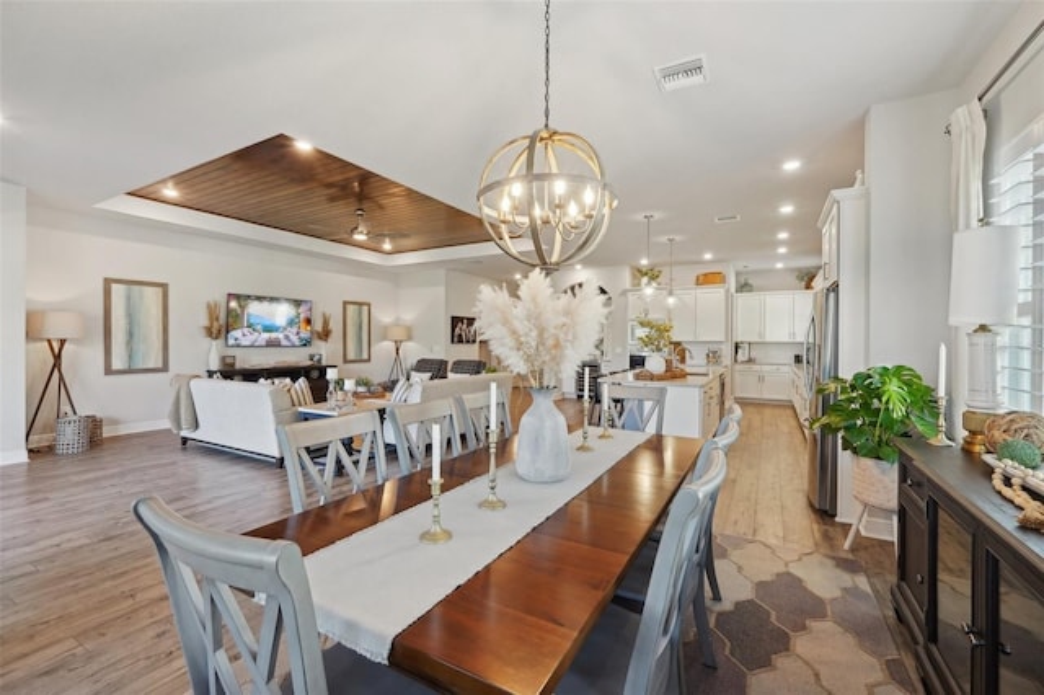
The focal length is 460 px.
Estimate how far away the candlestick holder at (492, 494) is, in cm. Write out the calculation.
Endpoints: (497, 429), (486, 509)
Physical size ≈ 26.1 cm
Size in the image = √((497 - 486)² + (509 - 429)²) = 81 px
Depth = focal length × physical size / size in the image = 460 × 26.1 / 81 = 148.2 cm
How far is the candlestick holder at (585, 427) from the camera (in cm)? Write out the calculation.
Endpoints: (585, 394), (589, 451)
Physical size ≈ 28.6 cm
Size in the image = √((589 - 585)² + (451 - 394)²) = 57 px
Depth = focal length × physical size / size in the image = 460 × 28.6 / 57 = 230.8 cm
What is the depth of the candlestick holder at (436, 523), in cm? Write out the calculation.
Endpoints: (442, 479), (430, 543)
Physical size ≈ 17.8 cm
Size in the image = √((442 - 430)² + (543 - 479)²) = 65 px
Depth = focal length × physical size / size in the image = 460 × 17.8 / 65 = 126.0 cm
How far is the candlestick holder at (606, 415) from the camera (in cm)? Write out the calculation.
Endpoints: (605, 396), (605, 439)
Physical size ≈ 25.1 cm
Size in the image = 439 - 396 = 43 px
Depth = focal length × physical size / size in the image = 460 × 25.1 / 43 = 268.5 cm
